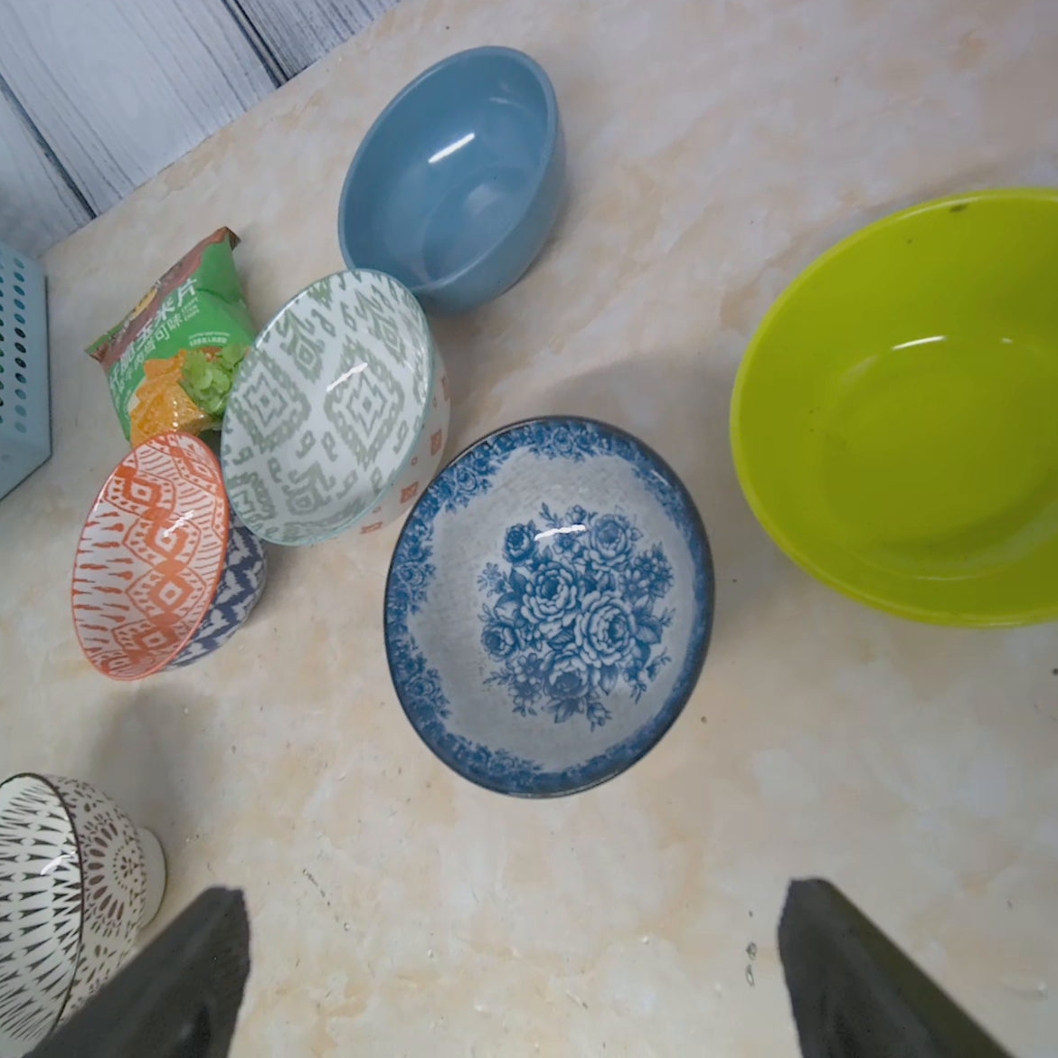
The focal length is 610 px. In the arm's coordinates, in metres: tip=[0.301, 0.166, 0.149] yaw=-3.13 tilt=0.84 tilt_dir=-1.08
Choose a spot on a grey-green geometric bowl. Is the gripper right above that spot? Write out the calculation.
Grey-green geometric bowl: pixel (326, 406)
Where the gripper would land: (687, 794)
Gap right in the image ≈ -0.165 m
Gap up in the image ≈ 0.166 m
Image right, in the arm's axes = (cos(yaw), sin(yaw)) = (cos(-3.13), sin(-3.13)) = (-1.000, -0.012)
Image up, in the arm's axes = (-sin(yaw), cos(yaw)) = (0.012, -1.000)
Move = gap right × image right + gap up × image up = -0.165 × (-1.000, -0.012) + 0.166 × (0.012, -1.000) = (0.167, -0.164) m
Goal = tip + move = (0.301, 0.166) + (0.167, -0.164) = (0.468, 0.002) m
Distance to move = √(0.167² + (-0.164)²) = 0.234 m
Lined up (within 0.02 m)? 0.234 ≥ 0.02, so no
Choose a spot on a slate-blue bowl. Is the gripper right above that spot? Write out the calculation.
Slate-blue bowl: pixel (452, 170)
Where the gripper would land: (687, 794)
Gap right in the image ≈ -0.093 m
Gap up in the image ≈ 0.273 m
Image right, in the arm's axes = (cos(yaw), sin(yaw)) = (cos(-3.13), sin(-3.13)) = (-1.000, -0.012)
Image up, in the arm's axes = (-sin(yaw), cos(yaw)) = (0.012, -1.000)
Move = gap right × image right + gap up × image up = -0.093 × (-1.000, -0.012) + 0.273 × (0.012, -1.000) = (0.096, -0.272) m
Goal = tip + move = (0.301, 0.166) + (0.096, -0.272) = (0.397, -0.106) m
Distance to move = √(0.096² + (-0.272)²) = 0.288 m
Lined up (within 0.02 m)? 0.288 ≥ 0.02, so no
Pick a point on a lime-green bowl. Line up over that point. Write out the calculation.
Lime-green bowl: pixel (997, 406)
Where the gripper would land: (687, 794)
Gap right in the image ≈ 0.103 m
Gap up in the image ≈ 0.110 m
Image right, in the arm's axes = (cos(yaw), sin(yaw)) = (cos(-3.13), sin(-3.13)) = (-1.000, -0.012)
Image up, in the arm's axes = (-sin(yaw), cos(yaw)) = (0.012, -1.000)
Move = gap right × image right + gap up × image up = 0.103 × (-1.000, -0.012) + 0.110 × (0.012, -1.000) = (-0.102, -0.111) m
Goal = tip + move = (0.301, 0.166) + (-0.102, -0.111) = (0.199, 0.055) m
Distance to move = √((-0.102)² + (-0.111)²) = 0.151 m
Already lined up (within 0.02 m)? 0.151 ≥ 0.02, so no
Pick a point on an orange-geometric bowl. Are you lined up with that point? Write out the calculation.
Orange-geometric bowl: pixel (153, 556)
Where the gripper would land: (687, 794)
Gap right in the image ≈ -0.280 m
Gap up in the image ≈ 0.103 m
Image right, in the arm's axes = (cos(yaw), sin(yaw)) = (cos(-3.13), sin(-3.13)) = (-1.000, -0.012)
Image up, in the arm's axes = (-sin(yaw), cos(yaw)) = (0.012, -1.000)
Move = gap right × image right + gap up × image up = -0.280 × (-1.000, -0.012) + 0.103 × (0.012, -1.000) = (0.281, -0.100) m
Goal = tip + move = (0.301, 0.166) + (0.281, -0.100) = (0.582, 0.066) m
Distance to move = √(0.281² + (-0.100)²) = 0.298 m
Lined up (within 0.02 m)? 0.298 ≥ 0.02, so no
